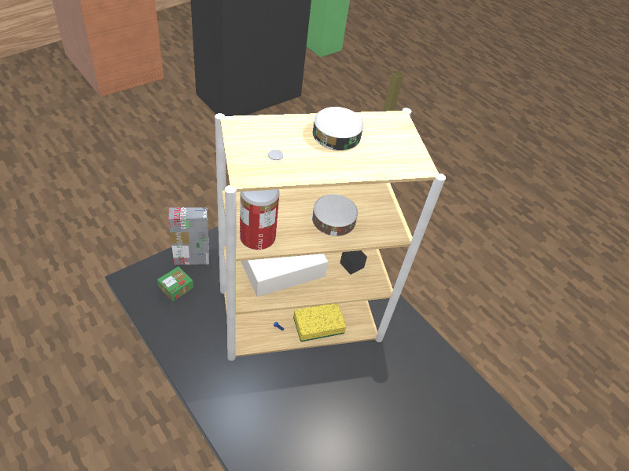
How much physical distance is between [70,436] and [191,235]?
2.856ft

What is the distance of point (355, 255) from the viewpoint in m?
1.187

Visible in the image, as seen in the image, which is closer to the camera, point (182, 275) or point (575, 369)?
point (182, 275)

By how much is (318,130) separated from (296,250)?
0.223 m

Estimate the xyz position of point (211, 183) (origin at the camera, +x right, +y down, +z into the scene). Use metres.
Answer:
(-0.471, -0.240, 2.514)

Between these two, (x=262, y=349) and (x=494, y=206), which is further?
(x=494, y=206)

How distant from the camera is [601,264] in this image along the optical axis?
2.444 meters

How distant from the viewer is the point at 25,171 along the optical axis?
243.3 cm

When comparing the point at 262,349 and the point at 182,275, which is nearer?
the point at 262,349

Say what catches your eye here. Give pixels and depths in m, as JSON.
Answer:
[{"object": "can", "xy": [337, 128], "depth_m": 0.918}, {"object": "box", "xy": [189, 235], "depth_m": 1.311}]

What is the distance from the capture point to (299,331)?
1270 mm

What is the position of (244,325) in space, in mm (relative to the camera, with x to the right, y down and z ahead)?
(-165, 211, 1285)

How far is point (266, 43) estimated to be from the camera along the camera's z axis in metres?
2.643

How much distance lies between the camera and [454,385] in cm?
124.9

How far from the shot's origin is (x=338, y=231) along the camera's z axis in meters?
1.021

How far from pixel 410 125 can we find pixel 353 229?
0.724 feet

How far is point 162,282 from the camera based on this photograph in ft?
4.293

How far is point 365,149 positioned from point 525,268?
1680mm
